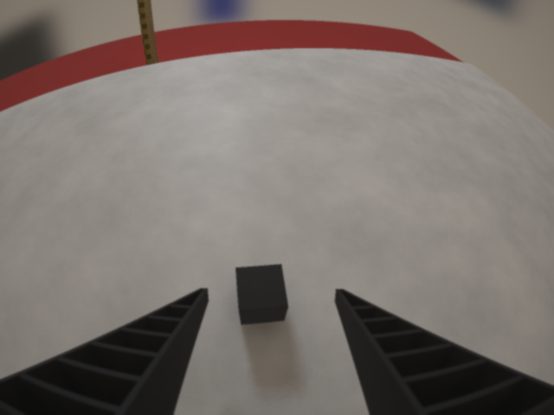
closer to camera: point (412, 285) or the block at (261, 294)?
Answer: I'd say the block at (261, 294).
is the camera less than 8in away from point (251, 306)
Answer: yes
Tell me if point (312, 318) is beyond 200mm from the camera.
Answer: no
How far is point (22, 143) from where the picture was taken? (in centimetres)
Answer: Around 22.6cm.
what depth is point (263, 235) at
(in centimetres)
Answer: Depth: 17.5cm.
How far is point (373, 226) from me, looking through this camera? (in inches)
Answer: I'd say 7.3in.
